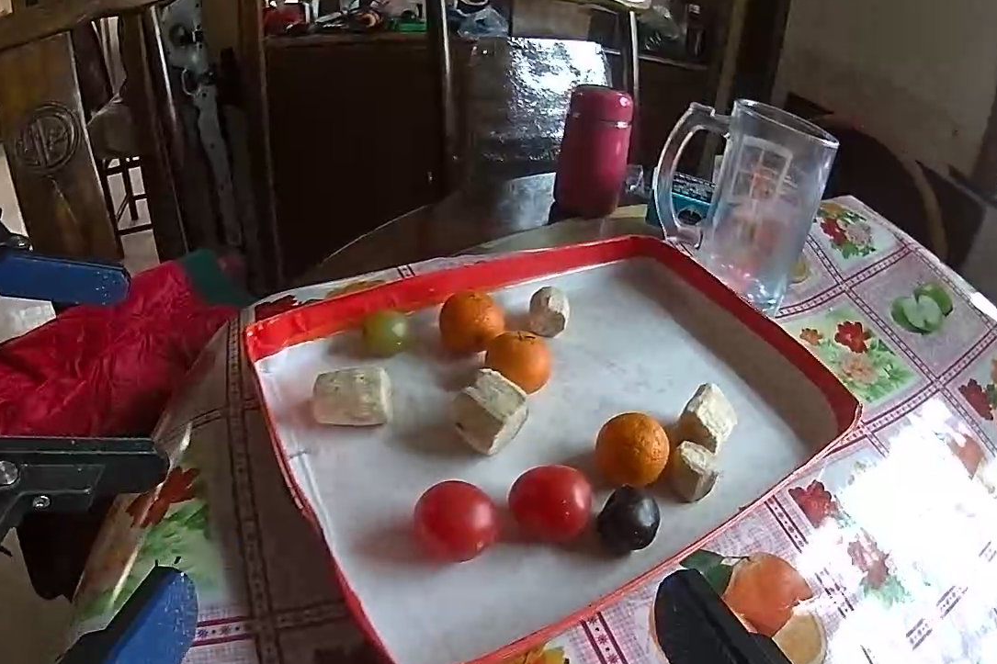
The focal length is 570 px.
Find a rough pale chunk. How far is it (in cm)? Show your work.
Location: (487, 413)
Endpoints: (463, 439), (514, 384)
Size in pixels = √((514 - 463)² + (439 - 384)²) = 75 px
Actual size ≈ 3.3 cm
Distance from the camera = focal length × actual size / size in pixels = 570 × 3.3 / 75 = 25.1 cm
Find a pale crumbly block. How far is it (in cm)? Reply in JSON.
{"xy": [707, 422], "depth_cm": 24.9}
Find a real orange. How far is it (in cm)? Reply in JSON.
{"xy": [629, 443], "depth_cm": 23.8}
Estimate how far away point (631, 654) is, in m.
0.194
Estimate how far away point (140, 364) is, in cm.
61.2
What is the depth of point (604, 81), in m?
0.768
